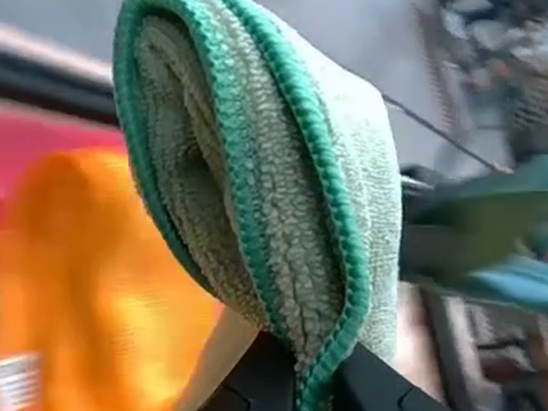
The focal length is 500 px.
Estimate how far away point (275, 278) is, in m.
0.09
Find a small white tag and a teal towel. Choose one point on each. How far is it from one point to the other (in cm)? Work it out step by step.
Small white tag: pixel (9, 375), depth ≈ 19.8 cm
Teal towel: pixel (264, 161), depth ≈ 8.5 cm
Difference across the image ≈ 12.1 cm
Depth difference = 19.8 − 8.5 = 11.3 cm
Straight-line distance = √(difference across the image² + depth difference²) = √(12.1² + 11.3²) = 16.6 cm
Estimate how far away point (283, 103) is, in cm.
8.5
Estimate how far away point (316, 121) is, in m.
0.08
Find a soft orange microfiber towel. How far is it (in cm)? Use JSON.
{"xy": [104, 317], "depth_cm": 22.4}
